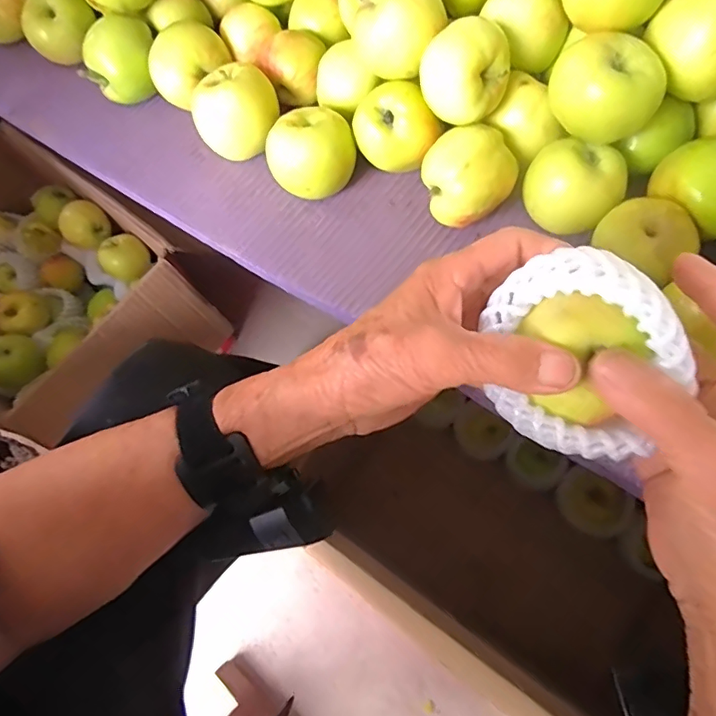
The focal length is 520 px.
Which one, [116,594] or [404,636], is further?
[404,636]

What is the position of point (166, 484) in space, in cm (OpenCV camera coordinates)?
(-9.1, 6.0, 24.7)

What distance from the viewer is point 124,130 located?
0.457 metres

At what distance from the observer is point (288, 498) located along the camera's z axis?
273 millimetres

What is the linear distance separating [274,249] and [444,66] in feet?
0.567

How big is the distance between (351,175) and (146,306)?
347 millimetres

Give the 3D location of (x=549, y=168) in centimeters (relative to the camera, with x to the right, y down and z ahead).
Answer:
(12.9, -12.8, 34.4)

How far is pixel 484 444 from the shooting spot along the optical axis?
0.693m

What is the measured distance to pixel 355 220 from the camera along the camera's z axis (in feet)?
1.304

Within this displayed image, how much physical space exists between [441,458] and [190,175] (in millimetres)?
489

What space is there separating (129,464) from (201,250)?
1.518 ft

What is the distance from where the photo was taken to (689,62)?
303 mm

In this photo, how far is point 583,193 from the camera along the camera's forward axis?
0.338 meters

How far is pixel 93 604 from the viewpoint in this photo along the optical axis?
0.935 feet

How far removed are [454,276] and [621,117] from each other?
177 mm

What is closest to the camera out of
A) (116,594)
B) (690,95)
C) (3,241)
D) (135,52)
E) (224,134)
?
(116,594)

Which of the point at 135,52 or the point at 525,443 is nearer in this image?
the point at 135,52

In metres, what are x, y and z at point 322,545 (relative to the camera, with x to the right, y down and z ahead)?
(-0.049, 0.260, 0.723)

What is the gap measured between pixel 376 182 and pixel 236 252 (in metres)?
0.124

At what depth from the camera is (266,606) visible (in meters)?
0.703

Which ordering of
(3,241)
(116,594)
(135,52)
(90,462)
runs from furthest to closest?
(3,241), (135,52), (116,594), (90,462)

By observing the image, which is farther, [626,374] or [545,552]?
[545,552]

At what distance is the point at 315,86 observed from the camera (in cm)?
41.6
